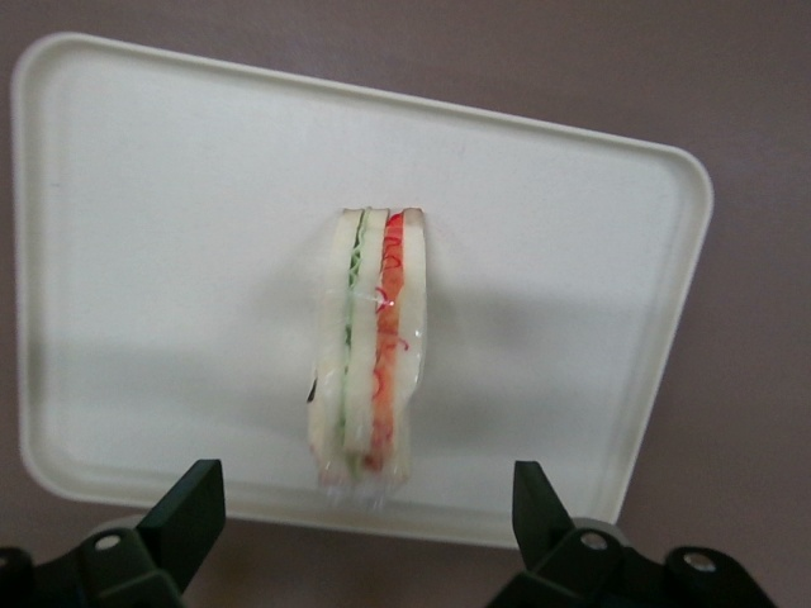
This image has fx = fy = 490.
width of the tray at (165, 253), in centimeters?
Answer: around 27.6 centimeters
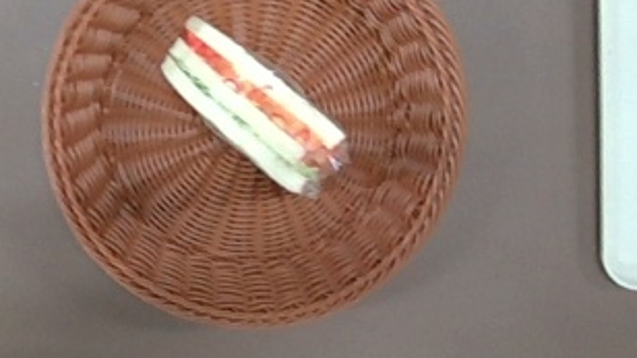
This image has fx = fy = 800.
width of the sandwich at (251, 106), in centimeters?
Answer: around 5.1 centimeters
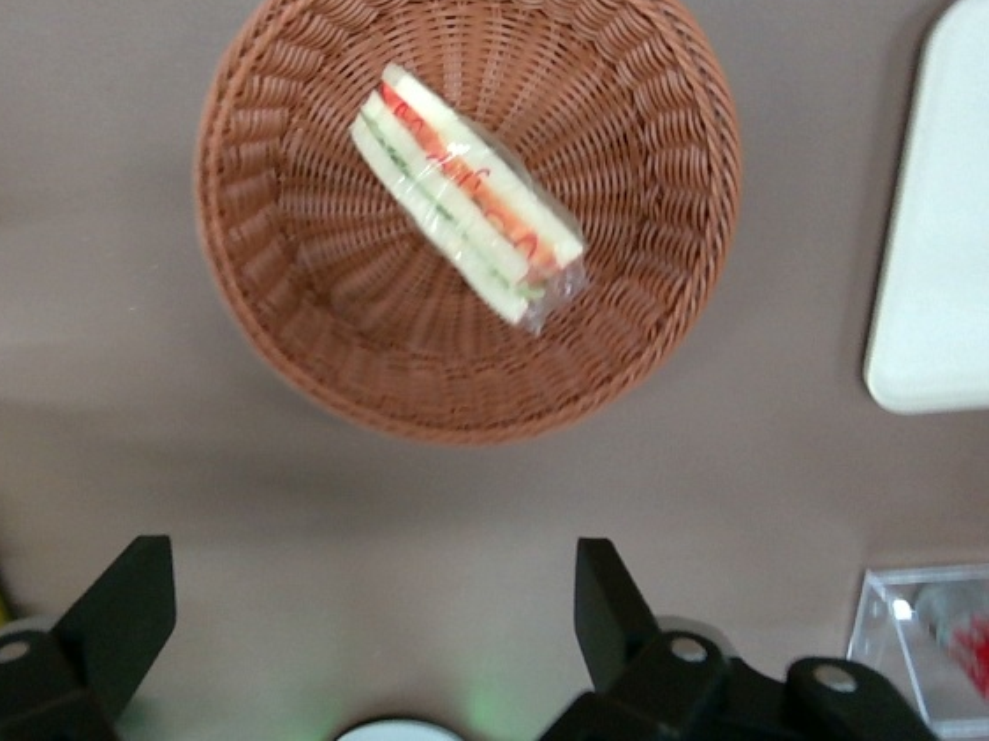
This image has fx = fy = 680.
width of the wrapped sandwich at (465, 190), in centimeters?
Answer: around 5.4 centimeters
